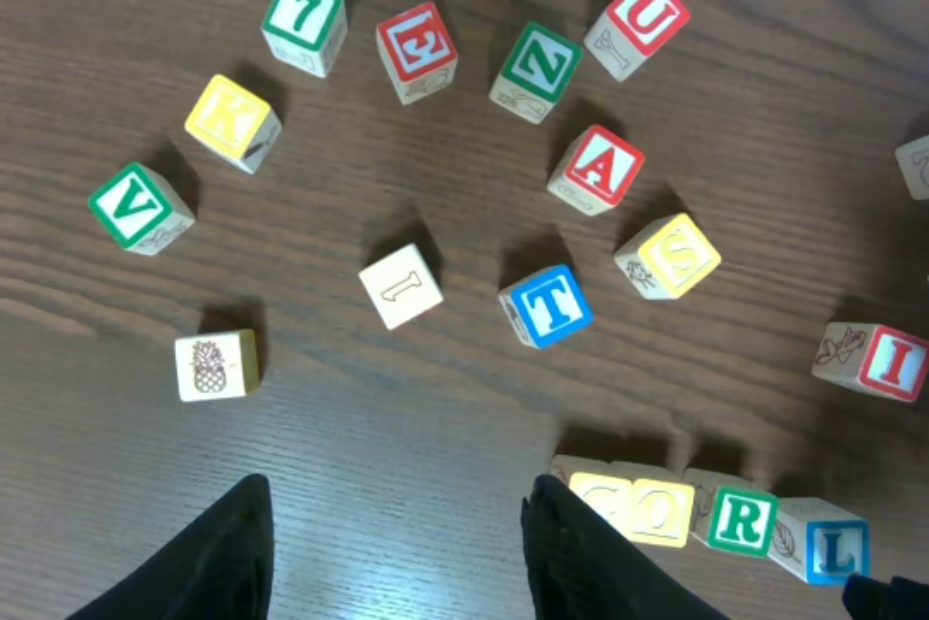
how far r the fingers from the blue-lettered cube located at (546,303)
Use a full sentence.
=> From the fingertips, the distance to the blue-lettered cube located at (546,303) comes to 18.2cm.
For a student exercise: find the displacement, in the gripper frame, from the fingertips to the red-lettered cube located at (602,162). Use a full sentence.
=> Expressed in the hand's own frame, the displacement to the red-lettered cube located at (602,162) is 9.7cm to the right, 2.0cm up and 19.2cm forward.
gripper pushed 30cm where it points... still short of the yellow-faced cube located at (231,123)?
=> No
Using the camera on my hand, how far up or down is the yellow-faced cube located at (231,123) from where I point? Use a full sentence.
=> Aligning the fingers with the yellow-faced cube located at (231,123), as seen in the wrist camera, takes a vertical move of 3.7cm up.
